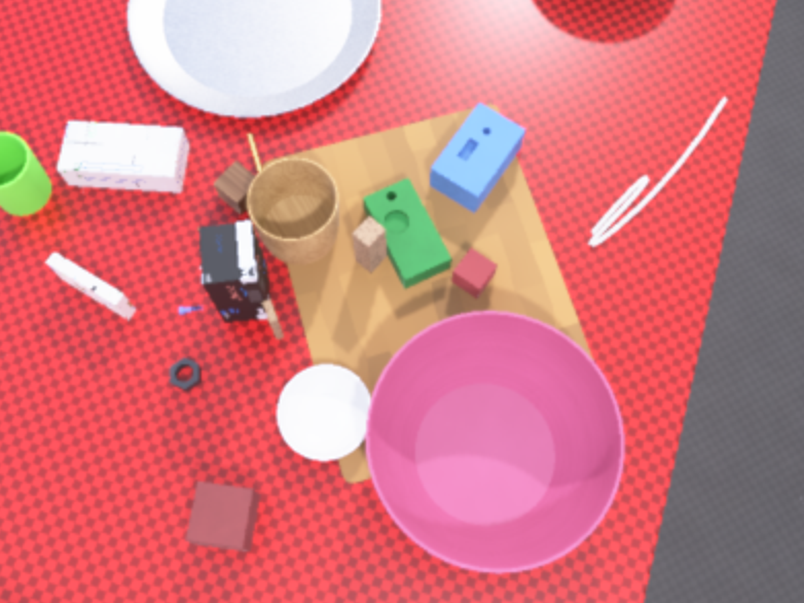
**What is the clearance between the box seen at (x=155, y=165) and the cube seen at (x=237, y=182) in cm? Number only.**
3.7

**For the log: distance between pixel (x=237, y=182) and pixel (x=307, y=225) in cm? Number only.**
7.9

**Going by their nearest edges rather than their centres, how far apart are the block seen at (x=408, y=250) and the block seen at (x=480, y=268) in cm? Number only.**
0.8

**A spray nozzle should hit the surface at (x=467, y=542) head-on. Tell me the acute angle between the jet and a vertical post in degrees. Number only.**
54

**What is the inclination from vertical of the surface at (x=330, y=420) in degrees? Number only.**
90

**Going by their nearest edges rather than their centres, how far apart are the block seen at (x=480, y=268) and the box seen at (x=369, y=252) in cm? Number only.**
6.7

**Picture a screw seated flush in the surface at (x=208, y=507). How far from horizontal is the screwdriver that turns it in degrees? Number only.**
90

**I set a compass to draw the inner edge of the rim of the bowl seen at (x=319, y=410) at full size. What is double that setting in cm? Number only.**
7.9

